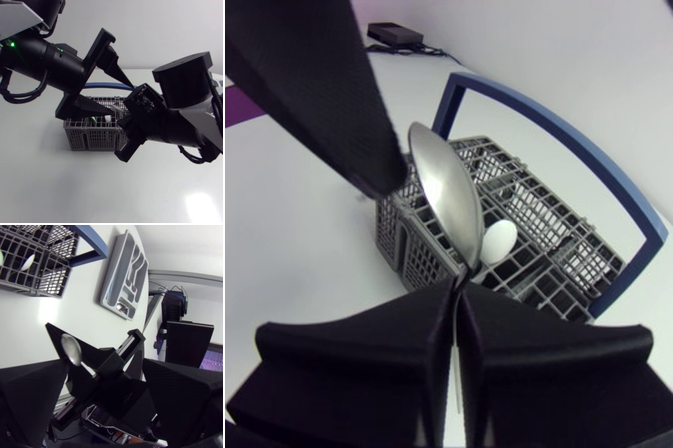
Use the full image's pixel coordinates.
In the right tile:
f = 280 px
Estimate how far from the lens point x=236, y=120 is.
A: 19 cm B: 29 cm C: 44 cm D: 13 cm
C
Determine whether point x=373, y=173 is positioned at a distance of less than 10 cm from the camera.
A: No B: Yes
B
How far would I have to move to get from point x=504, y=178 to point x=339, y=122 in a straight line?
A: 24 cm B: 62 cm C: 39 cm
A
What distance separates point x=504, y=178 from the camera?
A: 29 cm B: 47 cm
A
